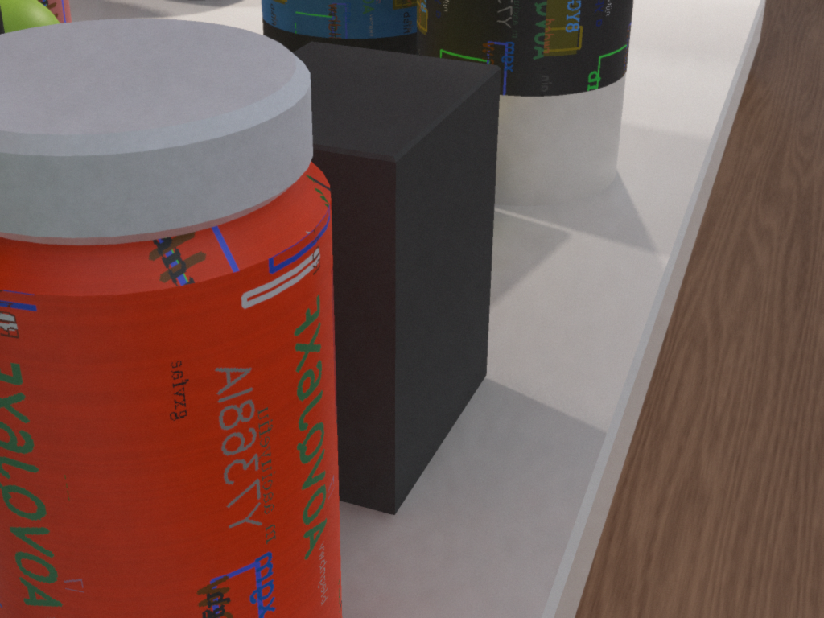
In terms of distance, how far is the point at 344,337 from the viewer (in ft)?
0.801

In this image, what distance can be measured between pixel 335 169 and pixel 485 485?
0.088 meters

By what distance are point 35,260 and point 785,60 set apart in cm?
338.5

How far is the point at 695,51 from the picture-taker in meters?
0.577

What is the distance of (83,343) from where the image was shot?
152mm

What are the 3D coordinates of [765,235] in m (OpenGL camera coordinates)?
(0.689, 0.143, -2.281)

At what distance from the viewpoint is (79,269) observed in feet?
0.492

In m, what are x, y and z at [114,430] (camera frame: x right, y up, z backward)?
(-0.040, -0.017, -0.159)

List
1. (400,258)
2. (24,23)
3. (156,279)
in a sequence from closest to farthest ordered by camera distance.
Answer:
1. (156,279)
2. (400,258)
3. (24,23)

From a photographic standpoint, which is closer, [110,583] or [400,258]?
[110,583]

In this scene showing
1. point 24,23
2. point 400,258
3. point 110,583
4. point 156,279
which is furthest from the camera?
point 24,23

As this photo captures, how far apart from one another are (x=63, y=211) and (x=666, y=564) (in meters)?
1.391

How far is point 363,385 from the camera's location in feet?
0.814

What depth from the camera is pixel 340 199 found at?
229 millimetres

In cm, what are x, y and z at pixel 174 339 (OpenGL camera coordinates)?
(-3.1, -0.4, -15.5)

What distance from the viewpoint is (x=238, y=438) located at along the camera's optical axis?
0.167m

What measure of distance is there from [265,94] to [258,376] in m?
0.039

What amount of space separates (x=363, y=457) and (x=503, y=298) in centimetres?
10.9

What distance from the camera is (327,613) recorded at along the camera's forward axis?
0.203 metres

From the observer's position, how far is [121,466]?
0.532 feet

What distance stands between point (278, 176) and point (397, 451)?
4.25 inches

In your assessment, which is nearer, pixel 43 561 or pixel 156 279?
pixel 156 279

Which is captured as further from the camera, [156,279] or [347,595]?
[347,595]
